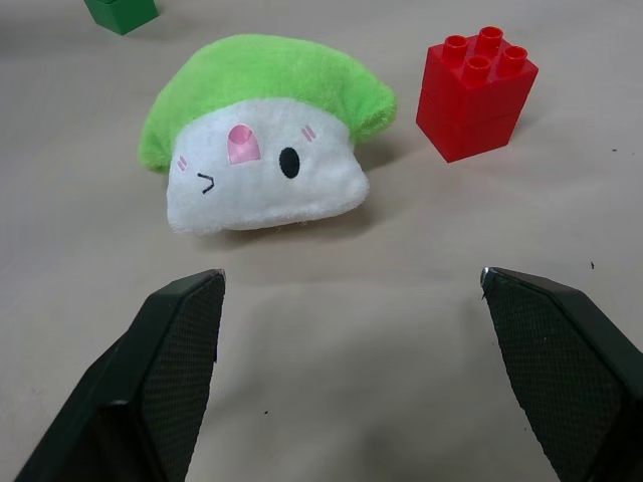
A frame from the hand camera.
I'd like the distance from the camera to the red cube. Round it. 15 centimeters.
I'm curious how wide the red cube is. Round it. 4 centimeters.
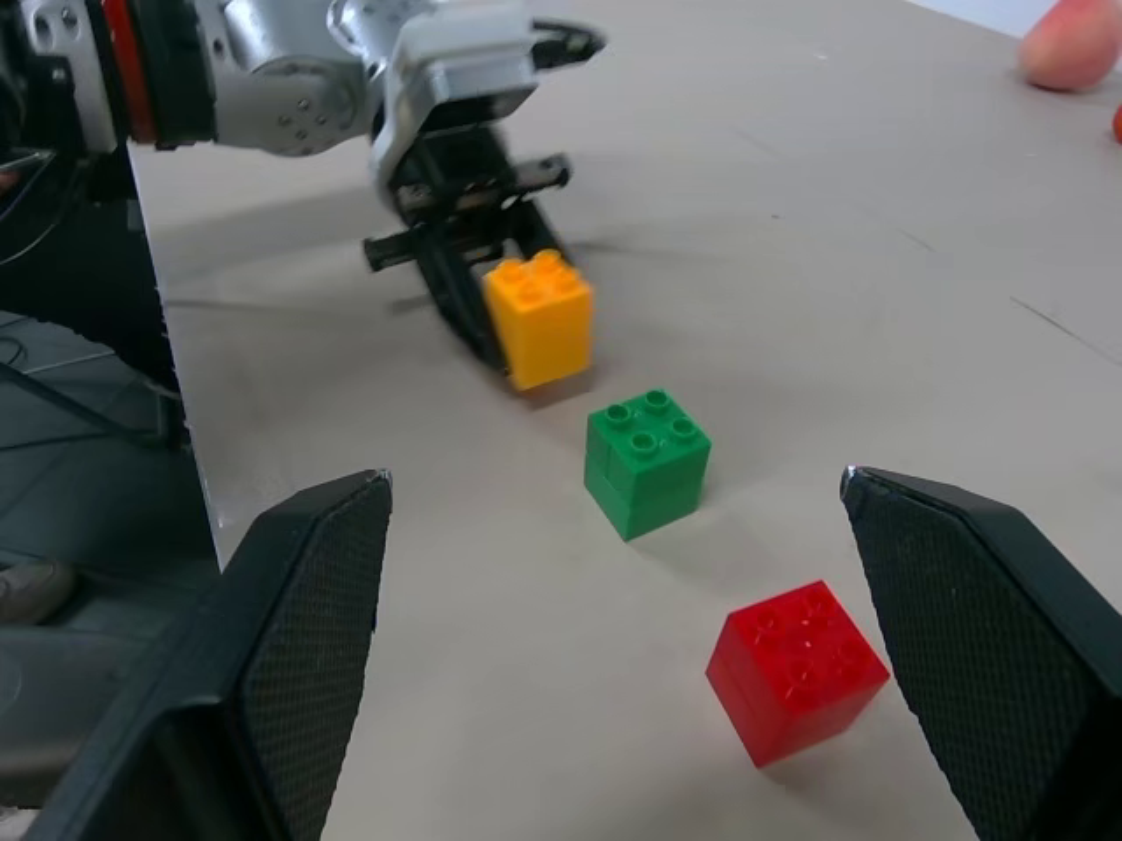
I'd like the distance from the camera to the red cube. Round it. 17 centimeters.
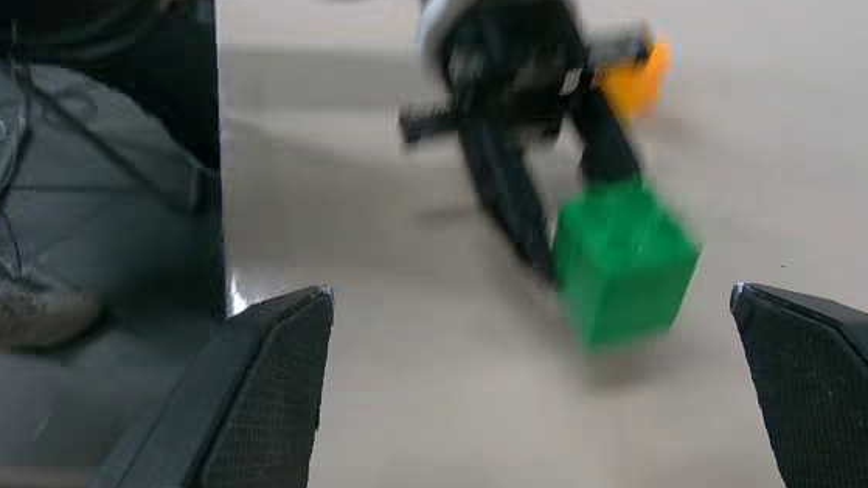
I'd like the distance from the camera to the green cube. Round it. 19 centimeters.
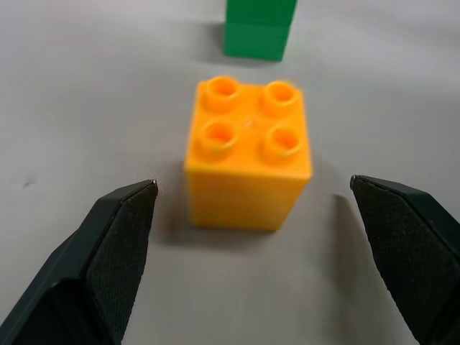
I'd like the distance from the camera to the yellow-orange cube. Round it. 7 centimeters.
